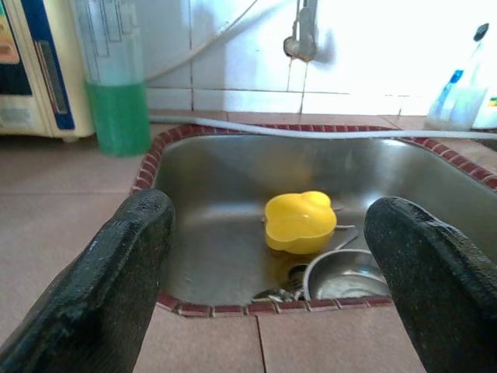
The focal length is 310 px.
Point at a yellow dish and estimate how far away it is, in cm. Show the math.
Position in the image: (300, 219)
Edge pixels: (265, 222), (335, 222)
Span in the image = 335 − 265 = 70 px
Physical span ≈ 10.4 cm
Depth = focal length × physical span / span in the image = 310 × 10.4 / 70 = 46.1 cm
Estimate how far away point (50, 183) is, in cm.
29.4
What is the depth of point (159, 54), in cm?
47.4
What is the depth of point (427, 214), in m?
0.08
